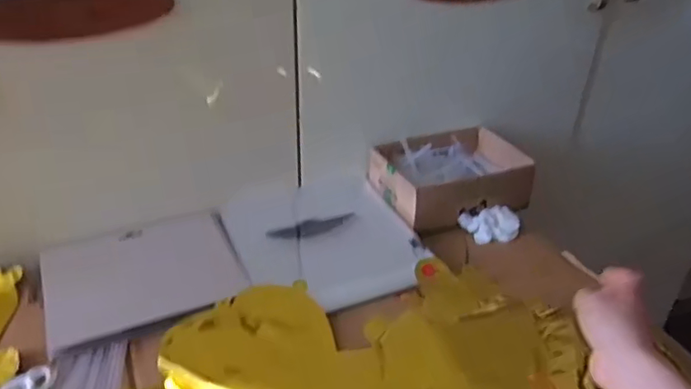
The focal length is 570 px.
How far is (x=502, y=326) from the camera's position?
529 mm

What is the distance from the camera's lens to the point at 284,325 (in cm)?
54.8

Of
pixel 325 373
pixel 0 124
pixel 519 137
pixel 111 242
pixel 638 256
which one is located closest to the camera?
pixel 325 373

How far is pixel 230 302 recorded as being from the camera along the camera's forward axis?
578mm

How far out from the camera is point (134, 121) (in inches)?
27.30

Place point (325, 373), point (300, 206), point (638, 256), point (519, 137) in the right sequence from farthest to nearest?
point (638, 256), point (519, 137), point (300, 206), point (325, 373)

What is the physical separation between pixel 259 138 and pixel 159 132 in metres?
0.12

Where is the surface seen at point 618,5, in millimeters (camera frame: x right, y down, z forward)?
(395, -273, 830)

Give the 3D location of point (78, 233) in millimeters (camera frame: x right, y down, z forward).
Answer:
(-310, 46, 668)

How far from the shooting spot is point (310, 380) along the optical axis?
19.91 inches

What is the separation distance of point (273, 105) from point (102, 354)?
34.4 cm

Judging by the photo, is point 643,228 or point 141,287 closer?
point 141,287

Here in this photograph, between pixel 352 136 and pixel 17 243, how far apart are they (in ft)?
1.34

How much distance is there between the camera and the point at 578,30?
2.897 ft

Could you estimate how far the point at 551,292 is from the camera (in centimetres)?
70.8

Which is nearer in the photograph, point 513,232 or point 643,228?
point 513,232

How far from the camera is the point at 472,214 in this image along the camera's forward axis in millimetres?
733

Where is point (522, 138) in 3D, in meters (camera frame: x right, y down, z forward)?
(0.309, -0.097, 1.002)

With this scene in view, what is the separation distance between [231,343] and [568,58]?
2.252ft

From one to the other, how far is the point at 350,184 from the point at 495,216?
19.1 cm

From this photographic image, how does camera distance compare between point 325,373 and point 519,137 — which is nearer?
point 325,373

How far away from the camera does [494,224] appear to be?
28.37 inches

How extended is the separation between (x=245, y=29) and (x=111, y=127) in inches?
7.83
